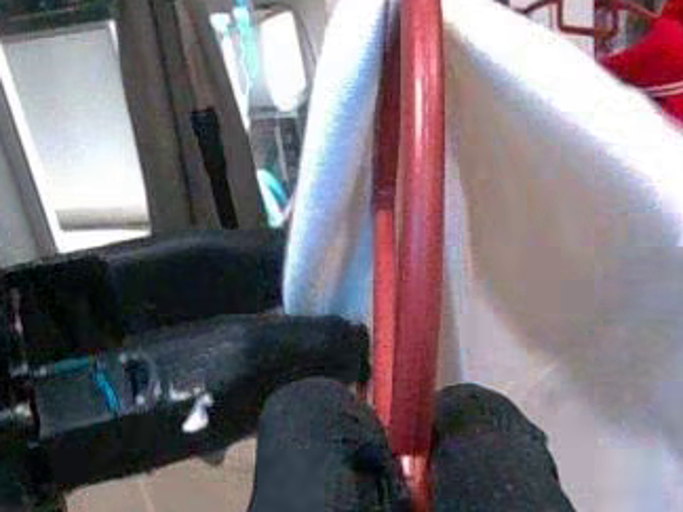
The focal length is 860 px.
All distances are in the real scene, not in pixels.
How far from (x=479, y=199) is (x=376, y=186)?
0.62 inches

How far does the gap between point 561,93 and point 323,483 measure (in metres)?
0.072

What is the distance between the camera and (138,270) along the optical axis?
177 millimetres

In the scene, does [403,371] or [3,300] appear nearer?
[403,371]

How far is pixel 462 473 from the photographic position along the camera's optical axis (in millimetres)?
75

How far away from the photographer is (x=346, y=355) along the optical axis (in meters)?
0.148

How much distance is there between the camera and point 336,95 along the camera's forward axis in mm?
118

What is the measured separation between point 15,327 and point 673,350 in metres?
0.120

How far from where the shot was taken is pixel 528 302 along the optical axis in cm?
14.0

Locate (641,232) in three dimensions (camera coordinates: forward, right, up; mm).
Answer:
(134, 47, 3)

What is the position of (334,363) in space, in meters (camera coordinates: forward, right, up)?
(0.148, -0.001, -0.019)

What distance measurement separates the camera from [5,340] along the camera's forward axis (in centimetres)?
15.1

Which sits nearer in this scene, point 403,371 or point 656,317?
point 403,371

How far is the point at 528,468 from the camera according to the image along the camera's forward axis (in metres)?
0.075

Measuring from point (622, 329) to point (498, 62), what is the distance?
0.183 feet

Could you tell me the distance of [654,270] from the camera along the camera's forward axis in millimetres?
138

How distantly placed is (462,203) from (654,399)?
61mm

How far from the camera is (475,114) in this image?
4.68 inches

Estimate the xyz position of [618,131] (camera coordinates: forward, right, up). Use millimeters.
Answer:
(124, 40, 18)

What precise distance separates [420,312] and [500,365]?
0.206 feet
